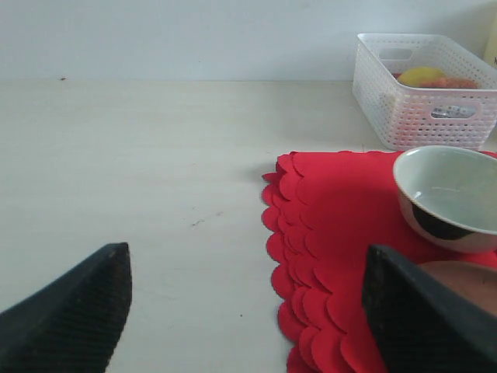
Of the bowl near (446, 183) and the white perforated basket near (408, 118), the object with the larger distance to the gripper's fingertips is the white perforated basket.
To line up with the red cloth near (331, 201), the gripper should sidestep right.
Toward the red cloth near (331, 201), the white perforated basket near (408, 118) must move in the image in this vertical direction: down.
